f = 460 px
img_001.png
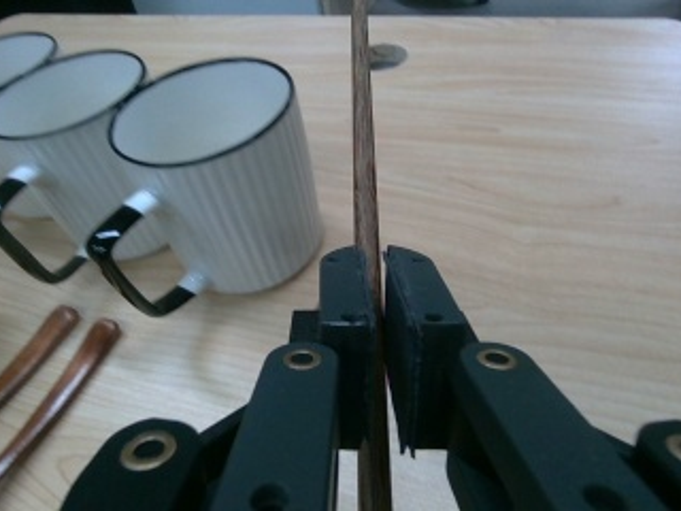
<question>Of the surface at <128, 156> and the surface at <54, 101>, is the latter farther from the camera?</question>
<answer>Yes</answer>
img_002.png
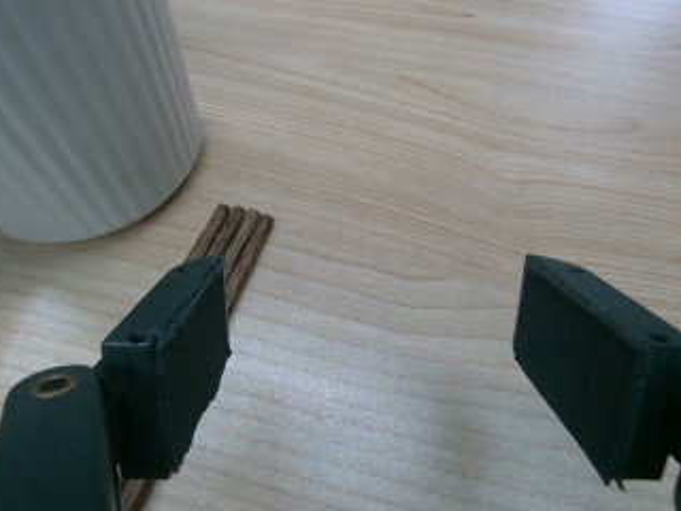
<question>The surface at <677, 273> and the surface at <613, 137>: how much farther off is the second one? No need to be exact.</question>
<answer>0.03 metres</answer>
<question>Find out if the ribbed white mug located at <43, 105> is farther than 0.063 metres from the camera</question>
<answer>Yes</answer>
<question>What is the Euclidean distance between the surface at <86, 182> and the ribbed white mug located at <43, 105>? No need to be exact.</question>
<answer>0.03 metres</answer>
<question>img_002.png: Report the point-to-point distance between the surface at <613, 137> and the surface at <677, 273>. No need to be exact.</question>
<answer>0.06 metres</answer>
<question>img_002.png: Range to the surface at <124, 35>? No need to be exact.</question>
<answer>0.11 metres</answer>
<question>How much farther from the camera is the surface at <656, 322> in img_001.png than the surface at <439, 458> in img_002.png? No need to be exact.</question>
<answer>0.10 metres</answer>
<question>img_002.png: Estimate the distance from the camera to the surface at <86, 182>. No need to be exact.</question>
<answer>0.13 metres</answer>
